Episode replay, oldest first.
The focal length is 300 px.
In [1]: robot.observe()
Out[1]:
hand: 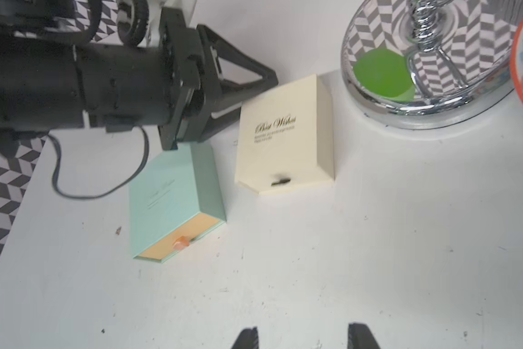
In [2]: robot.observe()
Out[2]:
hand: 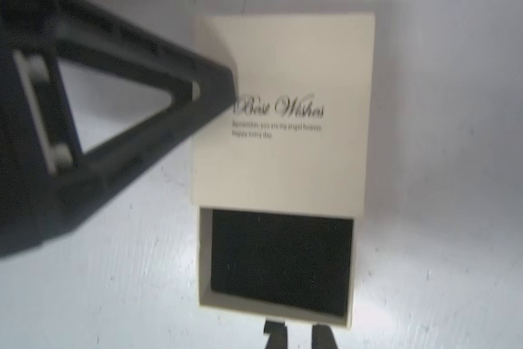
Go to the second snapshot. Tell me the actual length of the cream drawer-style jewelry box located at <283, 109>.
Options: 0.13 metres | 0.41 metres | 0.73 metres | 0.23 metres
0.13 metres

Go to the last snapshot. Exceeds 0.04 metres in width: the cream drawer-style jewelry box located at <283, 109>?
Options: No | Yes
Yes

